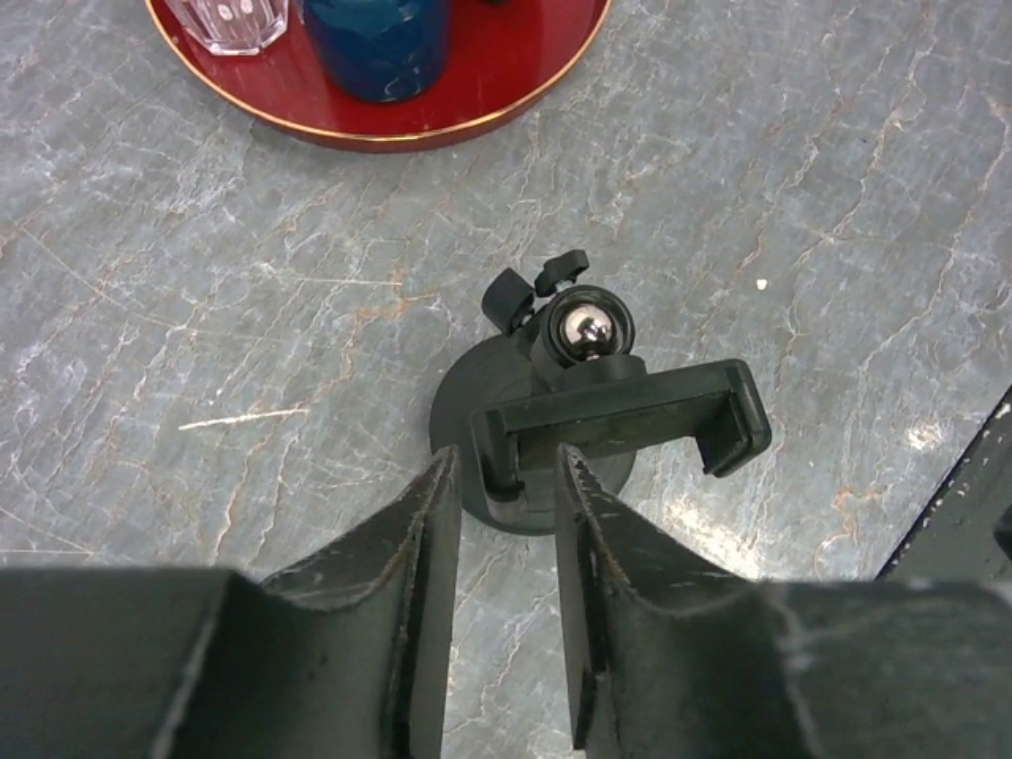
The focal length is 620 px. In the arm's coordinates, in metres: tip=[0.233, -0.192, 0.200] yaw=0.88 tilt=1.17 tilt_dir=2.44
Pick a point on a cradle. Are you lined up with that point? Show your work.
Cradle: at (506, 476)
Spot straight below the gripper: (507, 459)
Offset right in the image ~ 0.000 m
Offset up in the image ~ -0.005 m
Image right, in the arm's axes = (cos(yaw), sin(yaw)) = (cos(0.88), sin(0.88)) = (0.637, 0.771)
Image up, in the arm's axes = (-sin(yaw), cos(yaw)) = (-0.771, 0.637)
Move = offset right * image right + offset up * image up = 0.000 * (0.637, 0.771) + (-0.005) * (-0.771, 0.637) = (0.004, -0.003) m
New position = tip + move = (0.233, -0.192) + (0.004, -0.003) = (0.237, -0.195) m
Length of the move = sqrt(0.004**2 + (-0.003)**2) = 0.005 m
Lined up (within 0.02 m)? 0.005 < 0.02, so yes
